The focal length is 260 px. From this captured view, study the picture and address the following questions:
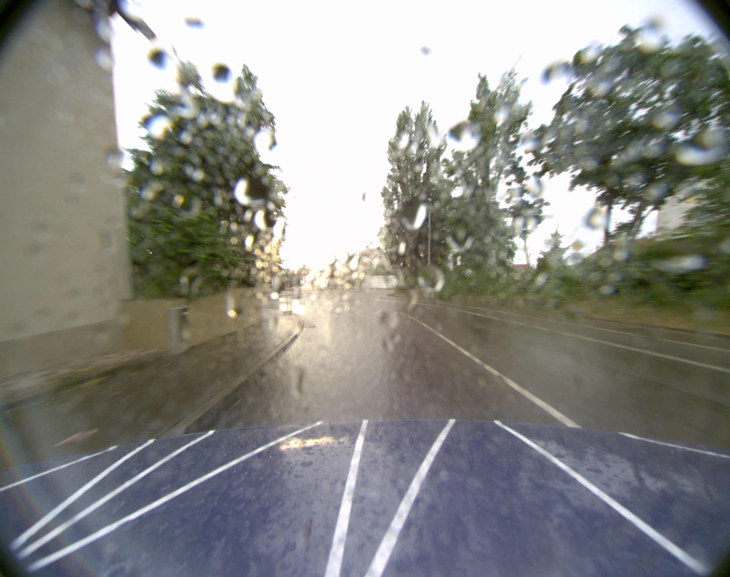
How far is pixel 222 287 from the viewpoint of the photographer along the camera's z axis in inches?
329

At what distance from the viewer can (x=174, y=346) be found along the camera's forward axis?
5921 millimetres

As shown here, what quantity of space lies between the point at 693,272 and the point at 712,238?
1437 mm

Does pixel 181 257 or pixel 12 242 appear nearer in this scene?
pixel 12 242

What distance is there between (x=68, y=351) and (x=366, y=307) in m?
15.5

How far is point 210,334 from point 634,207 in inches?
994

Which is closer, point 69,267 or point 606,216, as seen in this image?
point 69,267

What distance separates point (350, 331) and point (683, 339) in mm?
9228

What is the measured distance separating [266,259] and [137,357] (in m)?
5.48

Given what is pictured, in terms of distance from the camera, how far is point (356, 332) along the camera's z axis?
9508 millimetres

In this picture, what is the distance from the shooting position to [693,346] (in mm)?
7236

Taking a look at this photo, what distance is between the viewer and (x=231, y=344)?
9178 mm

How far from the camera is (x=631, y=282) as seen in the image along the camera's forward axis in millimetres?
9644

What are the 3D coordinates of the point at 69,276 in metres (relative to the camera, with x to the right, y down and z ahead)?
(-5.59, -0.28, 4.82)

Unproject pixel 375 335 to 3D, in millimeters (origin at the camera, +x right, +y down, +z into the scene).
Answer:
(305, 1472, 8479)

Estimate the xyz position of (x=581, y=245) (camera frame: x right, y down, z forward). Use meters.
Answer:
(8.85, -1.89, 10.55)

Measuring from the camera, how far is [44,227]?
4.43 meters

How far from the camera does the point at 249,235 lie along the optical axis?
10.0 metres

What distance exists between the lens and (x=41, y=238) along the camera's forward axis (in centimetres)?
439

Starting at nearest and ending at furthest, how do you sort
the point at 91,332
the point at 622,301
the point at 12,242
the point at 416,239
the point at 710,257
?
the point at 12,242, the point at 91,332, the point at 710,257, the point at 622,301, the point at 416,239

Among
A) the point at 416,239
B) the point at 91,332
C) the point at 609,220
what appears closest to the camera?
the point at 91,332

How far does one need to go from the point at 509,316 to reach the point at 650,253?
507cm

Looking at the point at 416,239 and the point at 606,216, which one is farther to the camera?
the point at 416,239
